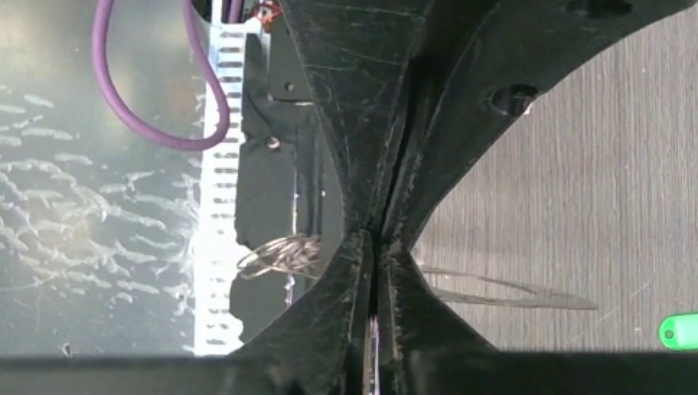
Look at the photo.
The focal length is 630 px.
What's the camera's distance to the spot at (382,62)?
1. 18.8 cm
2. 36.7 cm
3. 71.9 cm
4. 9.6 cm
4
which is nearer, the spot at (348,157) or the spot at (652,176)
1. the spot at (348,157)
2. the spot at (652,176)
1
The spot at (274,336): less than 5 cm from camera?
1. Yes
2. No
2
